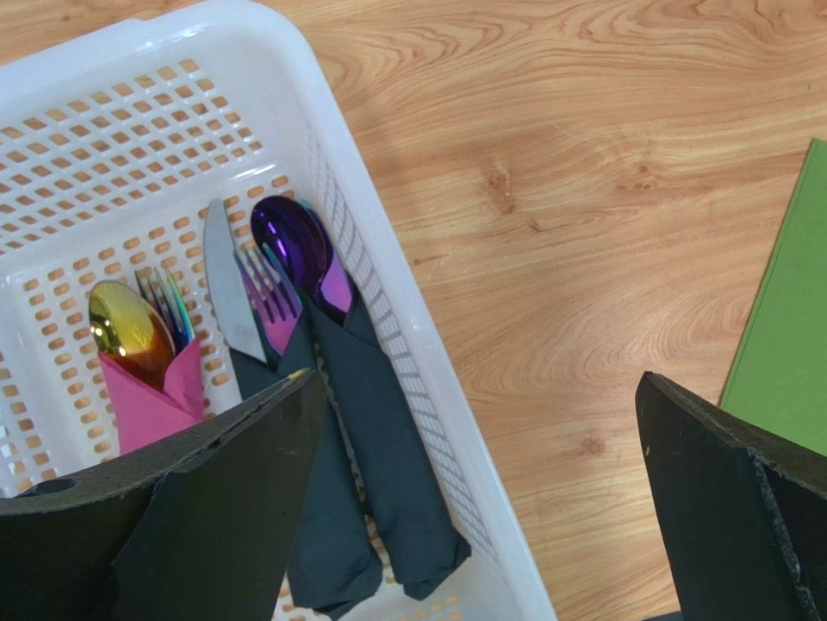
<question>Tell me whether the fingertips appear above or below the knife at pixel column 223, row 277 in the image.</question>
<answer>below</answer>
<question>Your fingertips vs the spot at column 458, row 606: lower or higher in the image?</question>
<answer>higher</answer>
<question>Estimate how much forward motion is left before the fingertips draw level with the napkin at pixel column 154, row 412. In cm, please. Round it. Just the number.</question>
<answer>7</answer>
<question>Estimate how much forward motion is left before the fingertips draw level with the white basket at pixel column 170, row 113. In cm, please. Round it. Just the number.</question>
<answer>17</answer>
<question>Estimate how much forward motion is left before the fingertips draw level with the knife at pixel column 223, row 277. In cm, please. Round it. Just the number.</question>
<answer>15</answer>
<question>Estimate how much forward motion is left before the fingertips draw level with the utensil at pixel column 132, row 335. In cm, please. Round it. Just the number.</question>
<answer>11</answer>
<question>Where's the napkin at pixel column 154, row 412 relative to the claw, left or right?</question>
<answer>left</answer>
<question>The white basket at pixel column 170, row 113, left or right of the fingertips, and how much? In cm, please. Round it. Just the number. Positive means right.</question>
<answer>-15</answer>
